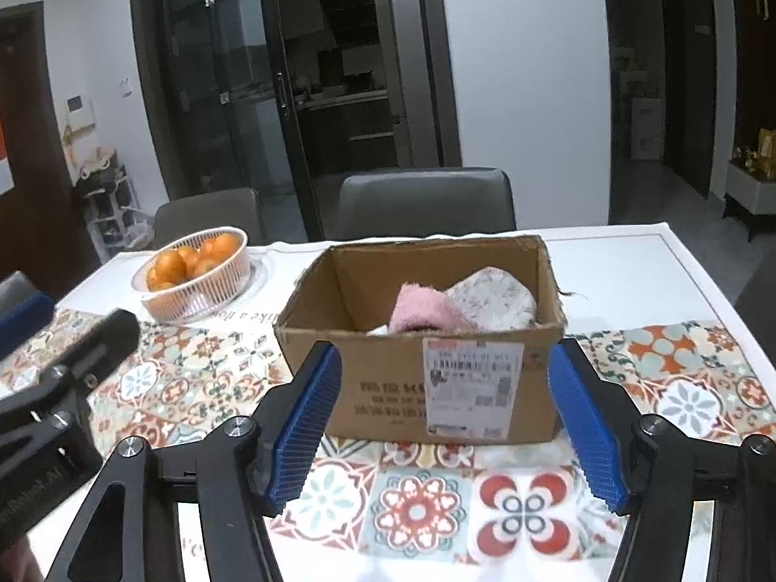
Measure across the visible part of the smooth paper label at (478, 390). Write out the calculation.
Real size ≈ 7.5 cm
Endpoints: (424, 388), (516, 392)
Apparent size = √((516 − 424)² + (392 − 388)²) = 92 px
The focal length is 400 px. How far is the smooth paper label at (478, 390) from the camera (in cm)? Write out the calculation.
Distance from the camera = focal length × real size / apparent size = 400 × 7.5 / 92 = 32.6 cm
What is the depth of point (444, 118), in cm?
148.6
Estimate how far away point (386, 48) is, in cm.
159.6
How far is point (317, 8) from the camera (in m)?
3.078
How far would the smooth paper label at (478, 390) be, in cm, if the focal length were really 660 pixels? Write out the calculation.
Distance from the camera = focal length × real size / apparent size = 660 × 7.5 / 92 = 53.8 cm
